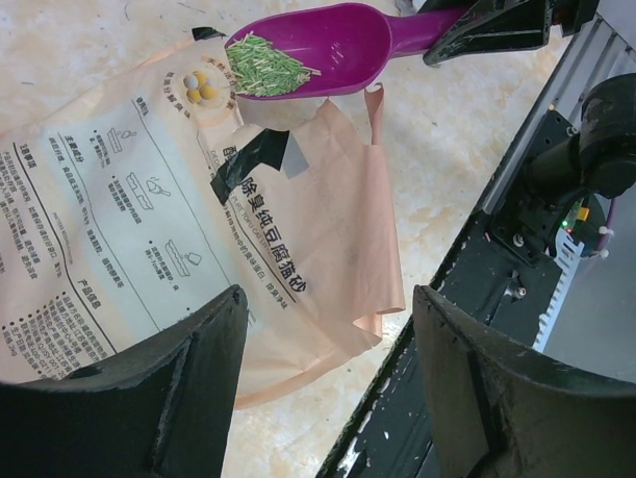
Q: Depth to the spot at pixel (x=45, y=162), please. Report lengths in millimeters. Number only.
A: 239
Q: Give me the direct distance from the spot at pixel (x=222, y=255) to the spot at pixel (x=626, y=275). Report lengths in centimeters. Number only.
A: 46.6
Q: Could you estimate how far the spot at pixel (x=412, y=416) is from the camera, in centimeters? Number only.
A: 34.0
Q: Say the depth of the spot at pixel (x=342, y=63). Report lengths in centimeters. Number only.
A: 30.5
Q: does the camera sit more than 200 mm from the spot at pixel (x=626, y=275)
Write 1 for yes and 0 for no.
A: 1
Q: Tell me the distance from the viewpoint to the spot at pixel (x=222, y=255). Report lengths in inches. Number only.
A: 10.2
